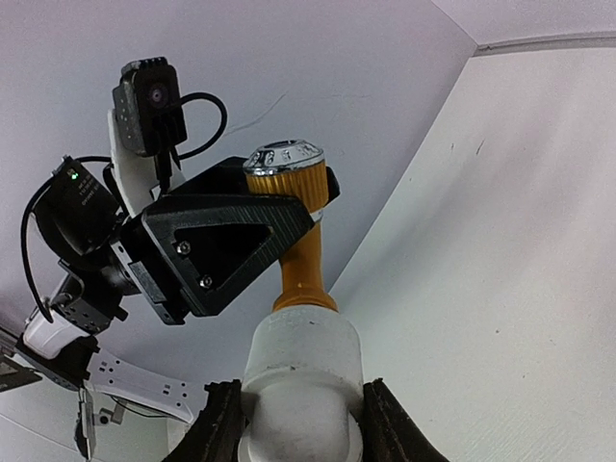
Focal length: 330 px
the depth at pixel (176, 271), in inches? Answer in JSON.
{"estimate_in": 6.4}
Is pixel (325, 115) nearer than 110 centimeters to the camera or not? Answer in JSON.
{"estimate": true}
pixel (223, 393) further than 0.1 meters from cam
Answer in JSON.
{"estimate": false}
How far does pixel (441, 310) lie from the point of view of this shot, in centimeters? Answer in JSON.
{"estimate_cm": 36.6}
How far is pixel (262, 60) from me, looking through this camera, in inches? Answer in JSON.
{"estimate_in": 19.2}
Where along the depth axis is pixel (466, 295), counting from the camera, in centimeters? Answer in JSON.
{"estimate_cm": 34.1}
